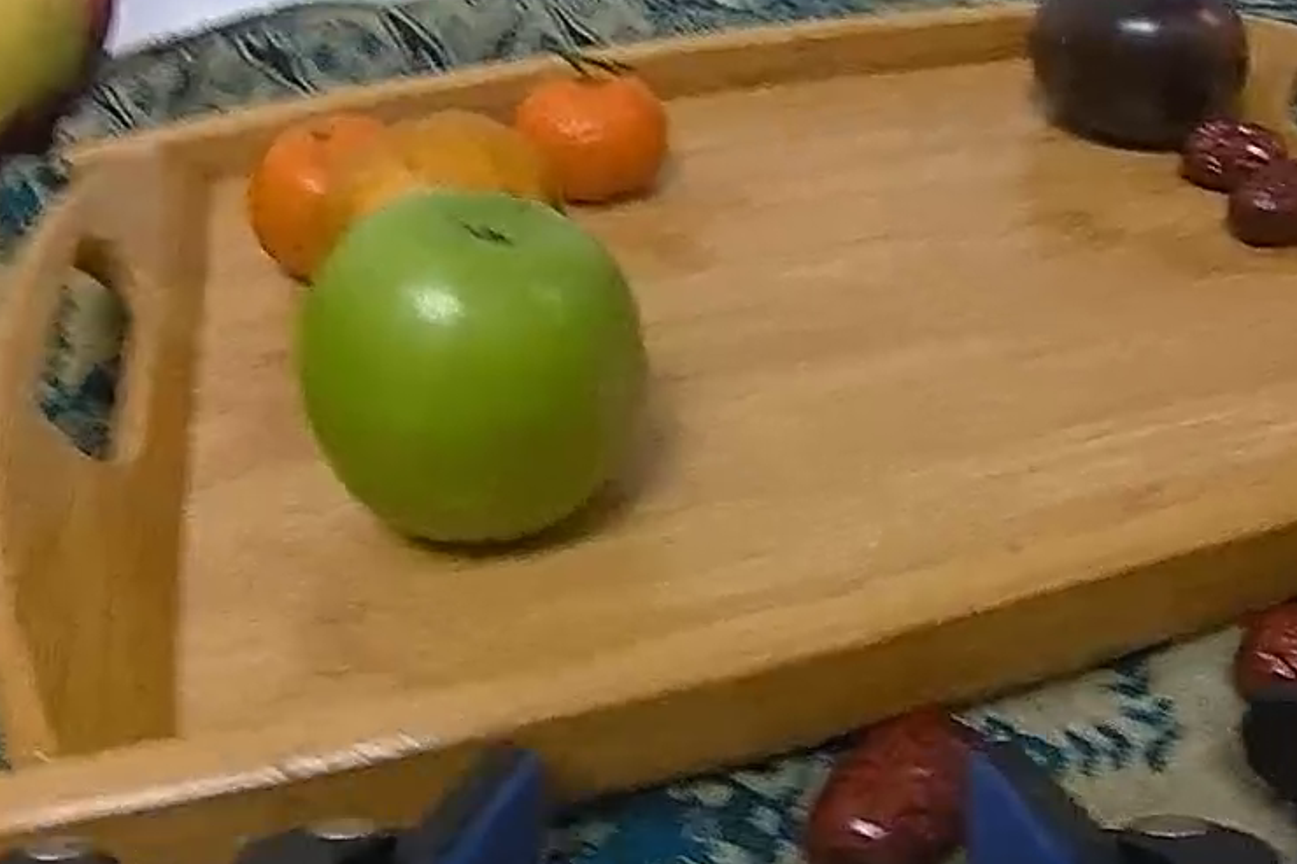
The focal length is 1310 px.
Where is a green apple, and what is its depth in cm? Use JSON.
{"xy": [468, 330], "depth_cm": 20.2}
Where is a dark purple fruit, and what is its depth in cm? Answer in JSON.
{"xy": [1131, 62], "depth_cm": 34.6}
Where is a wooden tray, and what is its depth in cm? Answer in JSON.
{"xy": [985, 417], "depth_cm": 26.1}
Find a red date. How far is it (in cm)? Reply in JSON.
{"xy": [887, 805], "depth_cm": 17.9}
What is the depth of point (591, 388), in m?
0.21
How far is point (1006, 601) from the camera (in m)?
0.19
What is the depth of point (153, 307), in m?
0.29
